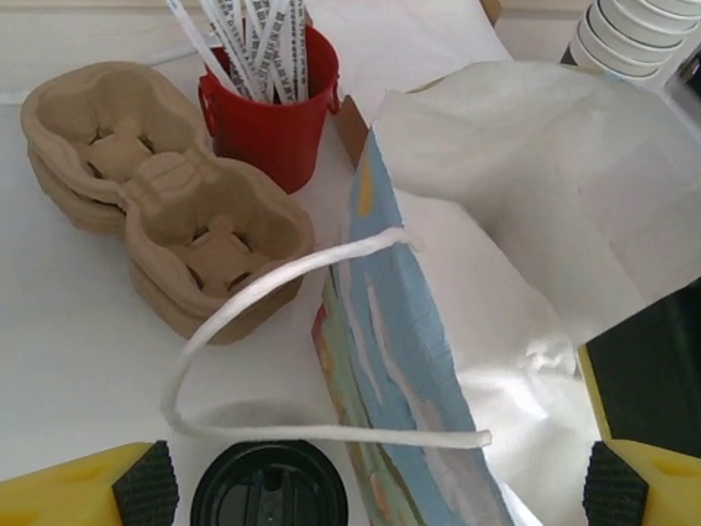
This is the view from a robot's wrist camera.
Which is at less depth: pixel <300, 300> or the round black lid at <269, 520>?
The round black lid at <269, 520>
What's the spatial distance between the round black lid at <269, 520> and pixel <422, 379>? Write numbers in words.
Two hundred five millimetres
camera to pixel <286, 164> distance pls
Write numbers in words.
Four hundred sixty-five millimetres
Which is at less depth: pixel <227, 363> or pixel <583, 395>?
Pixel <583, 395>
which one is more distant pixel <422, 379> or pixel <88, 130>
Pixel <88, 130>
